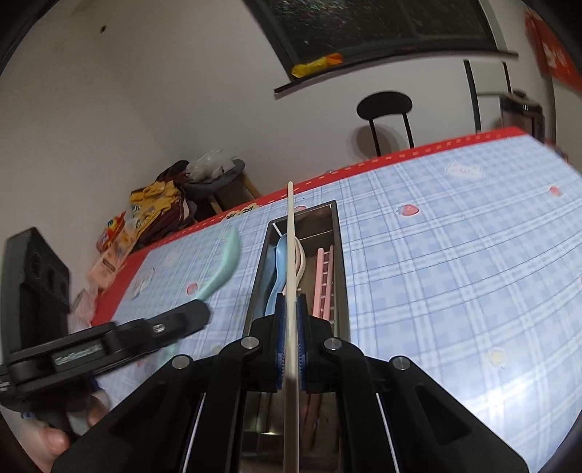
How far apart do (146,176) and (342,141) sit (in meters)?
1.059

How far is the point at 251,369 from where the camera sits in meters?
0.071

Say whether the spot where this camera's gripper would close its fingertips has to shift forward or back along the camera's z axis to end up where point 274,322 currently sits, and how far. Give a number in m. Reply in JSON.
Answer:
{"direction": "back", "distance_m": 0.034}

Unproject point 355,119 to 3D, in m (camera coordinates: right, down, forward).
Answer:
(0.326, -0.610, 0.959)

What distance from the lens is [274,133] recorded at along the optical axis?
1.050m

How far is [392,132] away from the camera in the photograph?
3.113 ft

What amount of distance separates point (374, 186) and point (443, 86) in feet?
3.441

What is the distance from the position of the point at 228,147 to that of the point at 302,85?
1.692ft

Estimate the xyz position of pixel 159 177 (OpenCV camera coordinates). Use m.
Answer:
(-0.692, -0.342, 1.005)

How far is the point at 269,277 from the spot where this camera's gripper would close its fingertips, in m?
0.119

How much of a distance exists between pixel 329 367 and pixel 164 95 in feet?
4.557

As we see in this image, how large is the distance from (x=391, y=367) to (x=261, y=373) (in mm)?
46

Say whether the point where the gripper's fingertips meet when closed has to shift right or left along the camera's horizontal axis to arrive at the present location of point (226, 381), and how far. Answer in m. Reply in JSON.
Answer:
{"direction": "left", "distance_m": 0.022}

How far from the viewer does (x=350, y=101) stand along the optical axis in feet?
2.955

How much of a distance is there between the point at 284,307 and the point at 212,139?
1.208m

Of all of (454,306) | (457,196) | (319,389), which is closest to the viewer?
(319,389)

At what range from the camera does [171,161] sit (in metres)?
1.164

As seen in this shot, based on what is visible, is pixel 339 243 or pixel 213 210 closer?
pixel 339 243

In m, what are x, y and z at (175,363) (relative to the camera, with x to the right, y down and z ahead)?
(-0.041, 0.044, 0.064)

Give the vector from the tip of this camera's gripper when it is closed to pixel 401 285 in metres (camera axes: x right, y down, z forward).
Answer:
(0.108, 0.006, 0.067)

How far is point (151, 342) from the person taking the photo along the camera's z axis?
94 millimetres

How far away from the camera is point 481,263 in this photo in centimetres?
16.3

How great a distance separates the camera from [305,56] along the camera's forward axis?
833mm

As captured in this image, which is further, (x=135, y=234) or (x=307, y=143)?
(x=307, y=143)

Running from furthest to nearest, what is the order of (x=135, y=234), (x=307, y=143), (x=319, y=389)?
(x=307, y=143)
(x=135, y=234)
(x=319, y=389)

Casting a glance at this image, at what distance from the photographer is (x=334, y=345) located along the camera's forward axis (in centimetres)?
7.8

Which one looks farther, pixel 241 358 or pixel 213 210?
pixel 213 210
